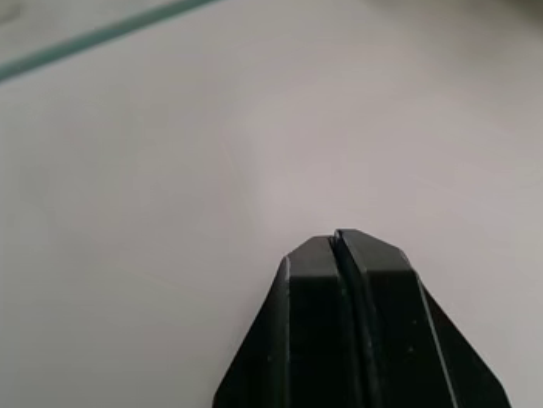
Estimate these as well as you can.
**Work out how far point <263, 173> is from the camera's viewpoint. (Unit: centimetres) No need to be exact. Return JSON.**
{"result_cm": 13}

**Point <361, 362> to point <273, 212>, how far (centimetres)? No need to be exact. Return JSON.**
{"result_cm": 6}

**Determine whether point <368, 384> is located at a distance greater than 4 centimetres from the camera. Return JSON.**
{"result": true}

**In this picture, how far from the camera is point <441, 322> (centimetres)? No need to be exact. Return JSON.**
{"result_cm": 7}

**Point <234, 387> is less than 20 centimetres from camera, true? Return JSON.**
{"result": true}

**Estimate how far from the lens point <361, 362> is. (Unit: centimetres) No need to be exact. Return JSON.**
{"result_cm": 6}

